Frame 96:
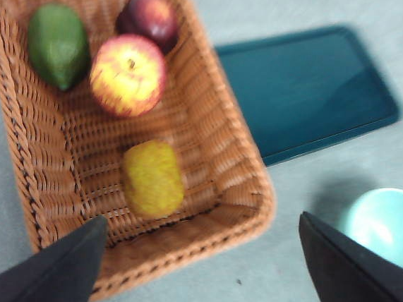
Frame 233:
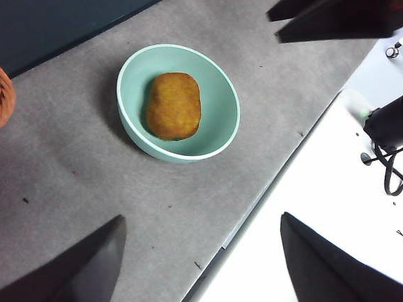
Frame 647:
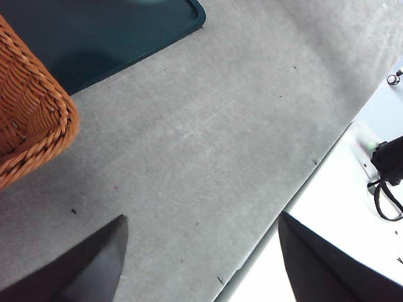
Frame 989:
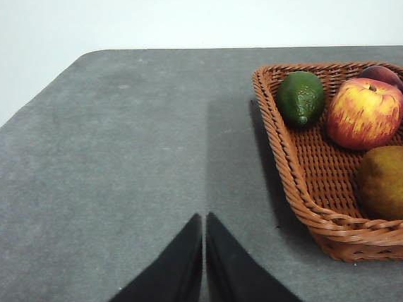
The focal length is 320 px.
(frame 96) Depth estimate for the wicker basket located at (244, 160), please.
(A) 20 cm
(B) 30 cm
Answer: (B)
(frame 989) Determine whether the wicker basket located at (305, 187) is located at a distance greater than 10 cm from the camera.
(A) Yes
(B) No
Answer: (A)
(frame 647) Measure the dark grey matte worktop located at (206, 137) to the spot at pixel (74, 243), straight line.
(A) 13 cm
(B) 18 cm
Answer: (B)
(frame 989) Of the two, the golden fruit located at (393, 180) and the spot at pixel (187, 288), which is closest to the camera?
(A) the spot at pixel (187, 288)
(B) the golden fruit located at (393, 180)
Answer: (A)
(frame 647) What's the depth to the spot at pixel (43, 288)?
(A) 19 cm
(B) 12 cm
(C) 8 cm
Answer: (C)
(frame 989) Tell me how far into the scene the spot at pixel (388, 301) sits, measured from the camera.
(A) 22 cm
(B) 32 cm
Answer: (A)
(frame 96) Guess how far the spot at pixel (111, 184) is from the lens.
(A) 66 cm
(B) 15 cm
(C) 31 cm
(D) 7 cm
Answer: (C)
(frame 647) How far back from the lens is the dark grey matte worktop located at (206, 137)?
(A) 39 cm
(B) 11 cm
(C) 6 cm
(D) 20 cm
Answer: (A)
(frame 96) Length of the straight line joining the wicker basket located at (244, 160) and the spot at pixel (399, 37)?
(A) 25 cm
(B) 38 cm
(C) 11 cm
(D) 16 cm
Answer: (B)
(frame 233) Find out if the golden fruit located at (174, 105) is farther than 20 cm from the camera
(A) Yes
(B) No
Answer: (A)
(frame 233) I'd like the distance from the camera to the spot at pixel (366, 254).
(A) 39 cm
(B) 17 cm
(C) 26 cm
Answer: (A)
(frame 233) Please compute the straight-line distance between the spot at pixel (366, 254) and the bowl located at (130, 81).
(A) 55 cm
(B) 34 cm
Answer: (B)
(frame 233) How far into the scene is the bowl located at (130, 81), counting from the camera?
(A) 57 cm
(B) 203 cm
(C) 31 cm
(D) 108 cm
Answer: (C)
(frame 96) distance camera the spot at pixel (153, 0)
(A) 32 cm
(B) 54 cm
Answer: (A)
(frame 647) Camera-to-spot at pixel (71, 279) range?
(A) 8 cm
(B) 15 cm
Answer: (A)
